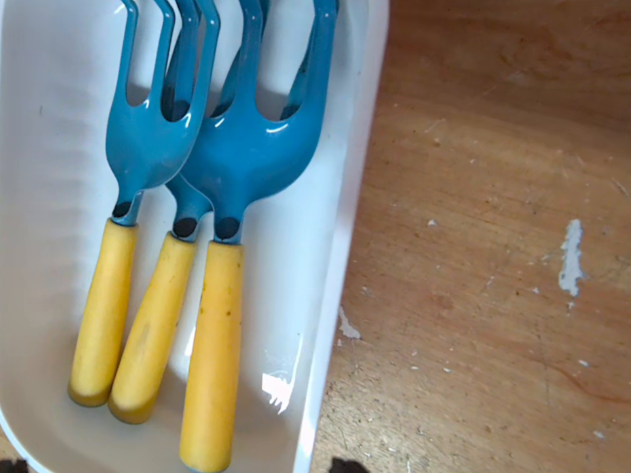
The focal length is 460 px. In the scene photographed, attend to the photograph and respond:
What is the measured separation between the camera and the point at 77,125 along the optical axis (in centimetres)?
22.5

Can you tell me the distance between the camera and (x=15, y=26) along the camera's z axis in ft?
0.579

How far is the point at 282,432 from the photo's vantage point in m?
0.241

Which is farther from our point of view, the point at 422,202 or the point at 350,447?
the point at 350,447

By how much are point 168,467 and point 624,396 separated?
194mm

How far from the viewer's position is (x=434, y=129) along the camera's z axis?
21.4 centimetres

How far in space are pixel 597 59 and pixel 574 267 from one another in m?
0.073

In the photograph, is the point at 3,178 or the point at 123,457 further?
the point at 123,457

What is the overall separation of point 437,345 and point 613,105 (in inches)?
4.22

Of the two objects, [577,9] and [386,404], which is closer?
[577,9]

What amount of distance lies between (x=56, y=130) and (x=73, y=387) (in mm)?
132

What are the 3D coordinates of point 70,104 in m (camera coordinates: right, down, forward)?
(-0.129, -0.066, 0.217)

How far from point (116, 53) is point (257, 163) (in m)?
0.106

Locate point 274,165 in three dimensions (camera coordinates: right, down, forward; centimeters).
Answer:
(-2.0, -2.9, 20.0)

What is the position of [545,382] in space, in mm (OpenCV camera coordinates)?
(88, 56, 222)

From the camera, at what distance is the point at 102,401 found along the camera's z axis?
234 mm

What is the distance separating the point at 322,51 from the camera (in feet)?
0.652

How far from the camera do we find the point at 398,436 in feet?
0.771

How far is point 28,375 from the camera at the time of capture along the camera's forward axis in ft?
0.706

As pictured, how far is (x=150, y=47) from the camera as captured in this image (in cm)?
22.4

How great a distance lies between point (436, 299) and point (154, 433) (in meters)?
0.157
